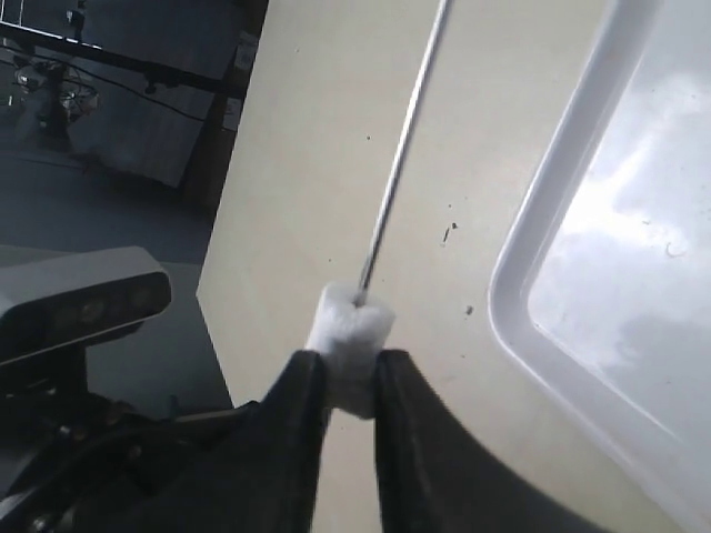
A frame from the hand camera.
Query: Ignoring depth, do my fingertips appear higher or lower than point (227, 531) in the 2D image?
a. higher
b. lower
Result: a
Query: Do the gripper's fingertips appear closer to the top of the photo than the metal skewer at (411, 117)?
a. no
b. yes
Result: a
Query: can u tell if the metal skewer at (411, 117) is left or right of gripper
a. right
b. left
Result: a
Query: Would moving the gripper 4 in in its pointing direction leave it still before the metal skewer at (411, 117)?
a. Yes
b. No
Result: a
